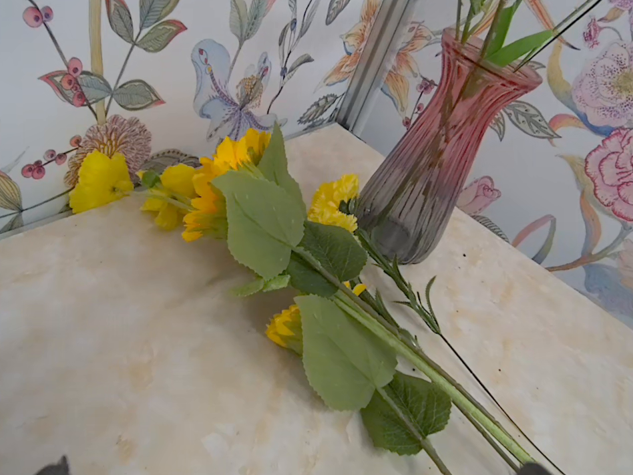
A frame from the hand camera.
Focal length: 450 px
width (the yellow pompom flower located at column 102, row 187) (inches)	1.9
